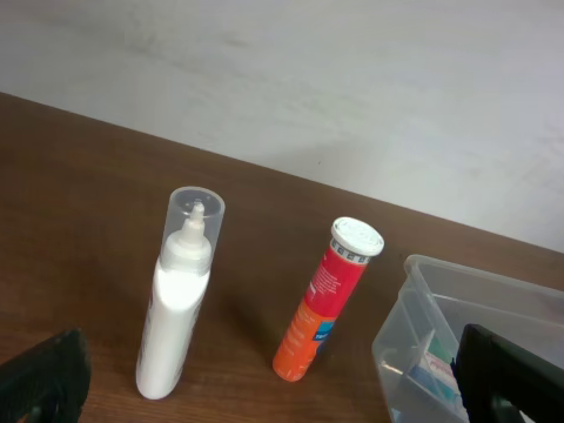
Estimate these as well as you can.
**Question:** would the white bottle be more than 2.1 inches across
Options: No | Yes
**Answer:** No

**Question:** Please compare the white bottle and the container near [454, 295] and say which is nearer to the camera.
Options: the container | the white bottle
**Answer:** the white bottle

